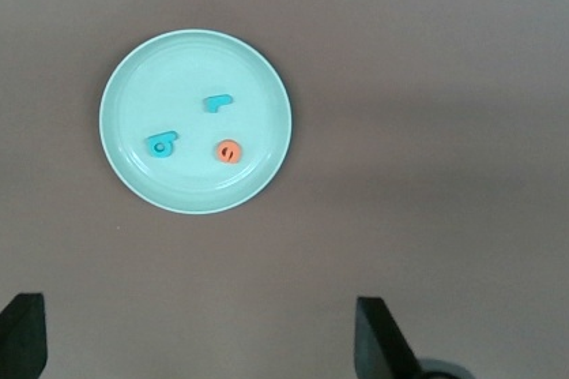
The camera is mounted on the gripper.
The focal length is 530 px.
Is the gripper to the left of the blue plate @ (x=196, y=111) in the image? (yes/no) No
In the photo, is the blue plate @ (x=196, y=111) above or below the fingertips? Above
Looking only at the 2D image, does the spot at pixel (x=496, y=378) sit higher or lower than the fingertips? Lower
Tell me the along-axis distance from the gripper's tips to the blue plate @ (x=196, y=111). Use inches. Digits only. 16.0
